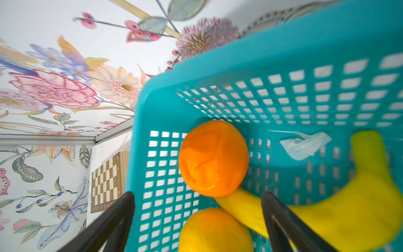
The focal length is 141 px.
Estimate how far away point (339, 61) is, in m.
0.06
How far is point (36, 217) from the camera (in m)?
0.53
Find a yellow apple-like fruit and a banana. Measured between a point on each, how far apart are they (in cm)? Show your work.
Yellow apple-like fruit: at (214, 231), depth ≈ 12.9 cm
Banana: at (349, 207), depth ≈ 9.5 cm
Gap in the image plane ≈ 9.5 cm
Depth gap = 12.9 − 9.5 = 3.4 cm
Straight-line distance = √(gap in the image plane² + depth gap²) = √(9.5² + 3.4²) = 10.1 cm
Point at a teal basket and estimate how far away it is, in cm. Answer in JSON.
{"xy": [261, 55], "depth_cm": 7.3}
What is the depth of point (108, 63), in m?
0.22
